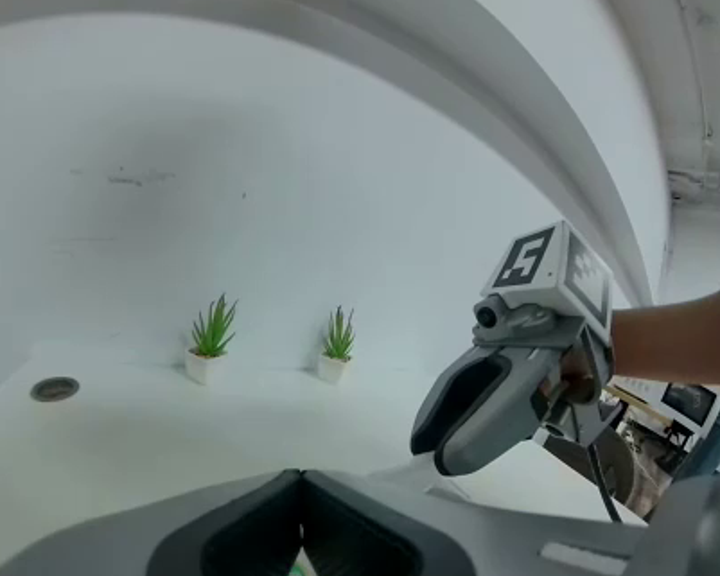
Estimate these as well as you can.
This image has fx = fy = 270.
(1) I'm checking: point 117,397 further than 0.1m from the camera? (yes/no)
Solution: Yes
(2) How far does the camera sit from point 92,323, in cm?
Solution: 28.0cm
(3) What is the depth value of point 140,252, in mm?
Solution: 315mm
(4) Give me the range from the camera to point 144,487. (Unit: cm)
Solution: 14.0cm
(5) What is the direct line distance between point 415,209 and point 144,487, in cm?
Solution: 60.1cm
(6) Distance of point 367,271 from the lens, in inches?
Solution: 20.4in
